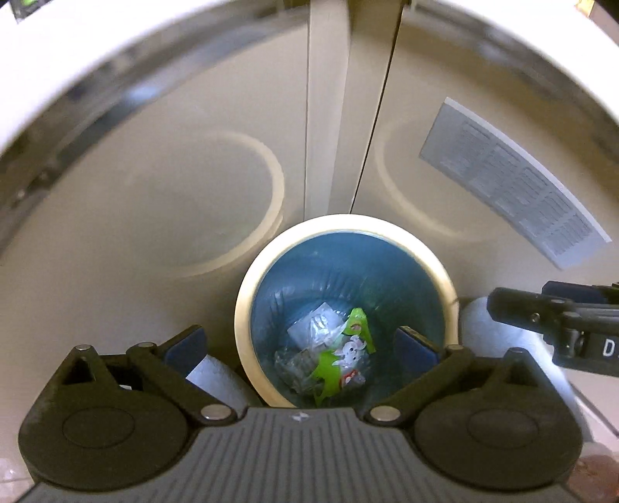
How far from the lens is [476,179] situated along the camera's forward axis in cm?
25.9

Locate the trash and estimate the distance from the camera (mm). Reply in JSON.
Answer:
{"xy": [329, 356], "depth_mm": 475}

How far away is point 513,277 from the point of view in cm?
30.9

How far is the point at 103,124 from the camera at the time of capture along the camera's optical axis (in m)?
0.10

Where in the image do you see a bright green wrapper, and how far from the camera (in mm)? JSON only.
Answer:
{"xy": [354, 327], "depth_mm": 520}

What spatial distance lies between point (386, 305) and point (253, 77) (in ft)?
1.41

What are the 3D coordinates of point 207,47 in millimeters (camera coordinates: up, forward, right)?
(119, 124, -54)

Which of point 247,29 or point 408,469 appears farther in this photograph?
point 247,29

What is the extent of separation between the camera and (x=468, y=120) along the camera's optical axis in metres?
0.22

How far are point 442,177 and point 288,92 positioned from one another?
192mm

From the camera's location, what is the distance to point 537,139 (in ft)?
0.57

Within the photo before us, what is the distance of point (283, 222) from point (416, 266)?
195 mm

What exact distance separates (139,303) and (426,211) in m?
0.34

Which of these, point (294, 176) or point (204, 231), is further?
point (294, 176)

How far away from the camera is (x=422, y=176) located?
1.026 feet

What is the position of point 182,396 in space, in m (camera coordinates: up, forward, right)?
(-0.036, 0.065, -0.032)

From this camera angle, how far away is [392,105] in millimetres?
262

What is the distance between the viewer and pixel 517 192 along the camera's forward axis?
0.756 ft

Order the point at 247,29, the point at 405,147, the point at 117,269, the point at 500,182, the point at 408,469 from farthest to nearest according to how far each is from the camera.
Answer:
1. the point at 405,147
2. the point at 500,182
3. the point at 117,269
4. the point at 247,29
5. the point at 408,469

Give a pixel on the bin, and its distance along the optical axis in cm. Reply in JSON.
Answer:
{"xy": [248, 294], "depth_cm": 34.4}
